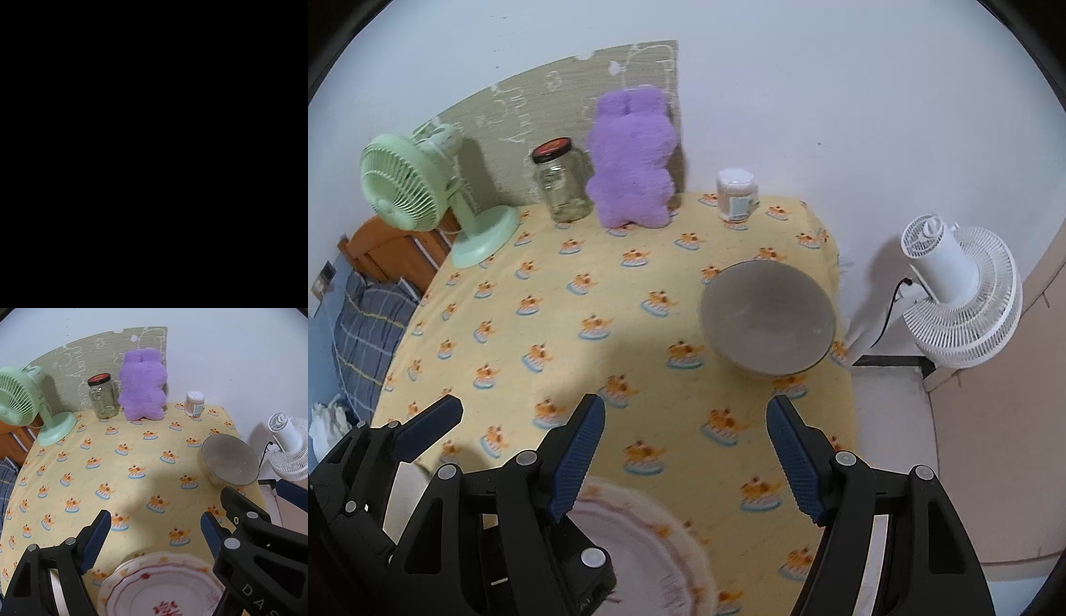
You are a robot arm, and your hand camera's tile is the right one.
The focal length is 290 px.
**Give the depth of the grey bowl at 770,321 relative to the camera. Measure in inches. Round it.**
11

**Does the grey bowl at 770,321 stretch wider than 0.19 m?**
No.

